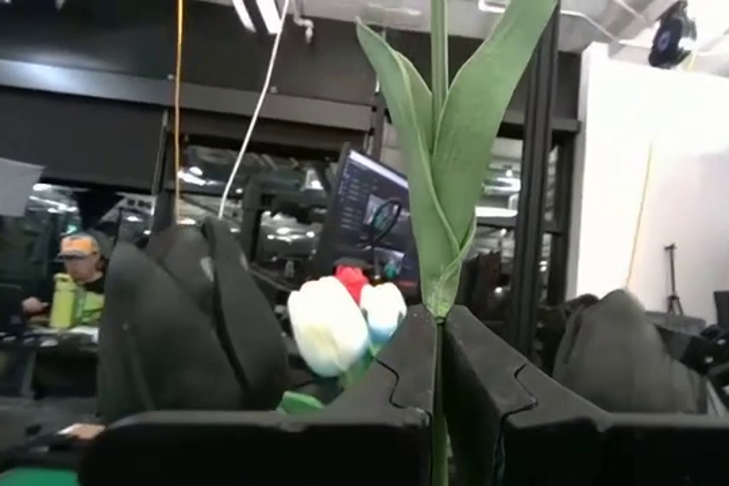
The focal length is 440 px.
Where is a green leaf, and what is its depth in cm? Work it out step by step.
Position in the image: (492, 72)
Opposite edges: (448, 95), (503, 116)
Size in the image = √((503 − 448)² + (116 − 95)²) = 59 px
Actual size ≈ 1.5 cm
Distance from the camera = focal length × actual size ÷ size in the image = 440 × 1.5 ÷ 59 = 11.2 cm
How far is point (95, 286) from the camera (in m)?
2.279
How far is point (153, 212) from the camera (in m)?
3.090
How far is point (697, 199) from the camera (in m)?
2.684
